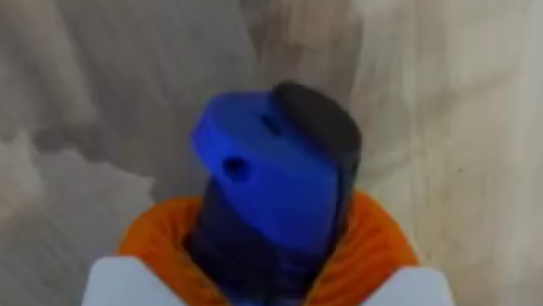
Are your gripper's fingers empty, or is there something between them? There is something between my gripper's fingers.
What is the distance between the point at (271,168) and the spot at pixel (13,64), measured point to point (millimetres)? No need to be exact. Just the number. 78
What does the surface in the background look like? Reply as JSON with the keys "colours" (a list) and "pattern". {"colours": ["grey", "beige"], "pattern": "streaky"}
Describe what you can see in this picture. A blurry blue and black object sits between the orange pads of a gripper with white parts, in front of a streaky grey and beige surface.
